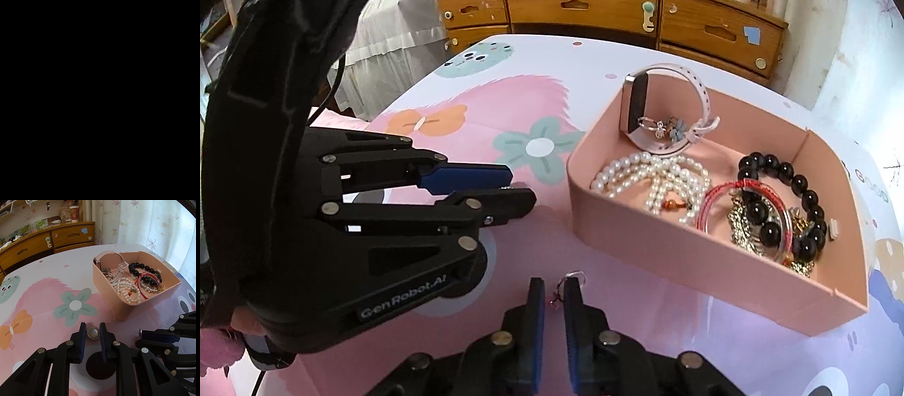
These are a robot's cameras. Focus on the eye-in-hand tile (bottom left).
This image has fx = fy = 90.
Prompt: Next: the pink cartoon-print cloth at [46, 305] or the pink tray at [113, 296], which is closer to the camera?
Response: the pink tray

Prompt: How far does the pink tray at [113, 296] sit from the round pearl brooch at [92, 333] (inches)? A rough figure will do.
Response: 2 in

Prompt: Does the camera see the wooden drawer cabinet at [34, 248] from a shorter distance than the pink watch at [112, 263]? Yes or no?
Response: no

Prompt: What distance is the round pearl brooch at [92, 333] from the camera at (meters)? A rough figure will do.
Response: 0.12 m

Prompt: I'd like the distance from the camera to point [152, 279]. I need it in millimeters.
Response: 175 mm

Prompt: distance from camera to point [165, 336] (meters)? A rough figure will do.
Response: 0.08 m

